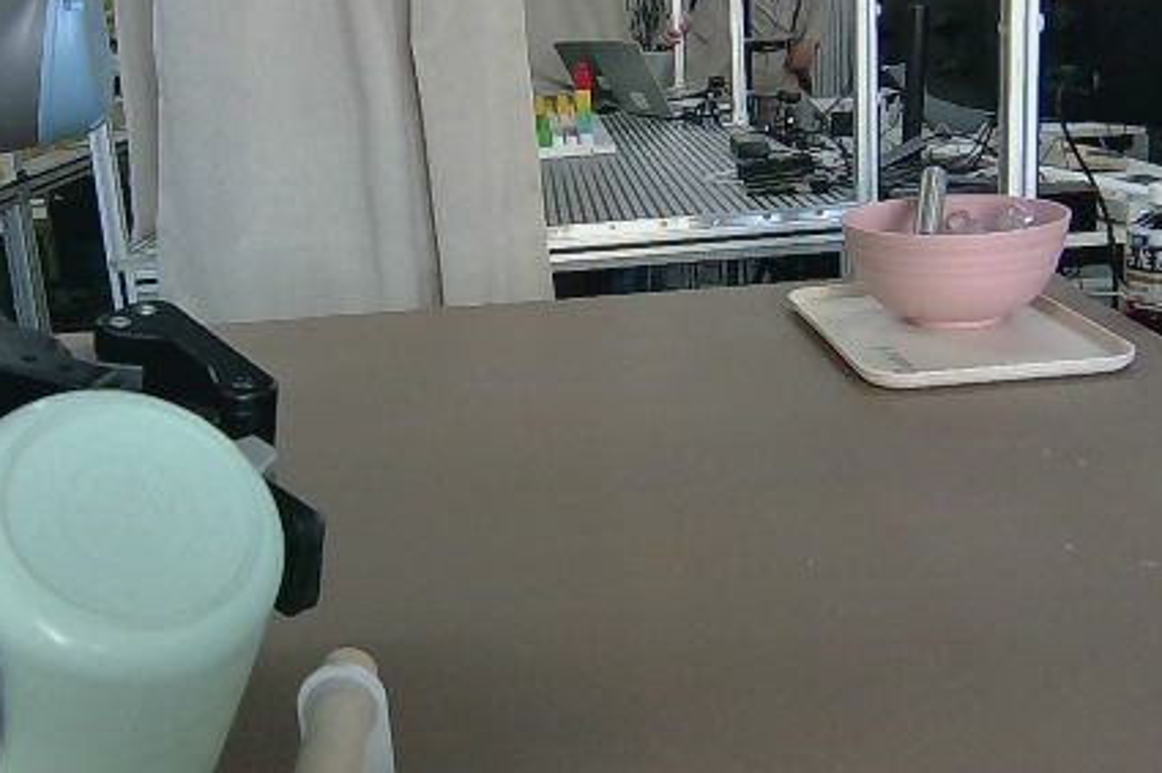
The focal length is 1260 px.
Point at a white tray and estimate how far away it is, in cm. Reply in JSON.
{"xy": [1045, 337], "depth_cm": 107.2}
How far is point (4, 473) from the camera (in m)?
0.242
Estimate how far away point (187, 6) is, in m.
1.896
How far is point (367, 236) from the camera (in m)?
1.950
